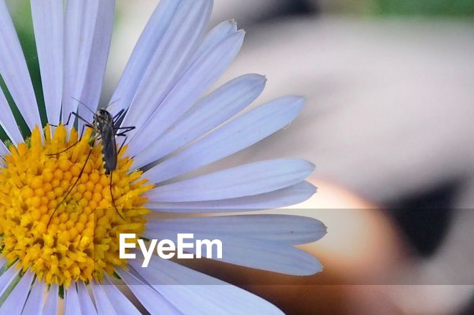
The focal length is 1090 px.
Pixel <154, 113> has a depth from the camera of 3.7 inches.
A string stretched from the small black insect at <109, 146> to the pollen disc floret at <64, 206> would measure 0.3 inches.
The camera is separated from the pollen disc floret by 3.8 inches.
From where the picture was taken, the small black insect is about 3.7 inches away.
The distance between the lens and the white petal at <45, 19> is 3.6 inches.
